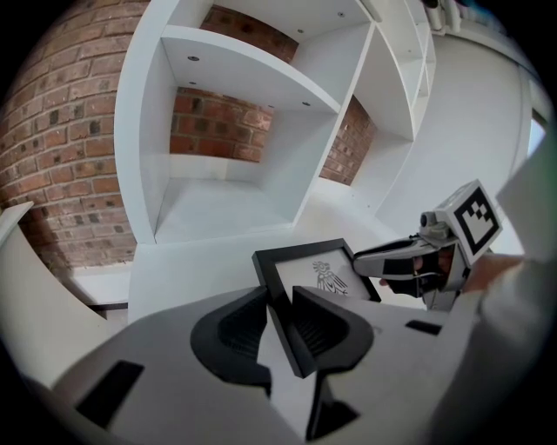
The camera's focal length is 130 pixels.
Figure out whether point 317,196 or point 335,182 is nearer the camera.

Point 317,196 is nearer the lens.

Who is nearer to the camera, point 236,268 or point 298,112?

It looks like point 236,268 is nearer.

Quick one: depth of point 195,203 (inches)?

Point 195,203 sits about 9.3 inches away.

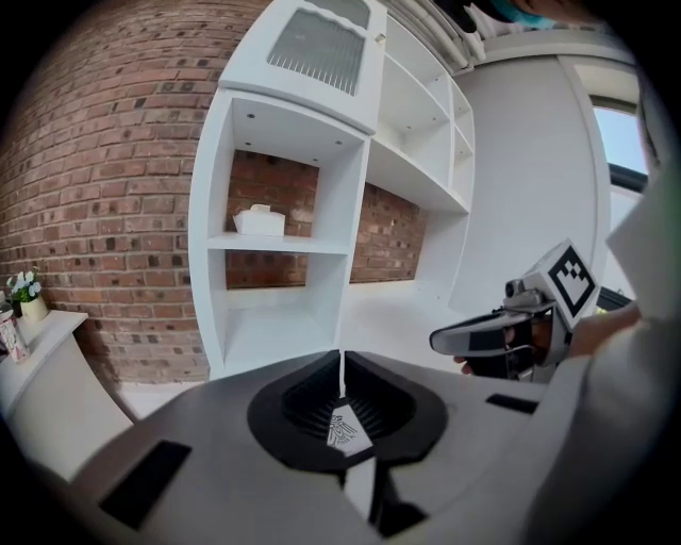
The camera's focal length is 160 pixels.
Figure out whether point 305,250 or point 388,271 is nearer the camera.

Point 305,250 is nearer the lens.

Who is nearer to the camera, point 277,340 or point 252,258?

It looks like point 277,340 is nearer.

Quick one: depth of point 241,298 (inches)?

Point 241,298 sits about 17.7 inches away.

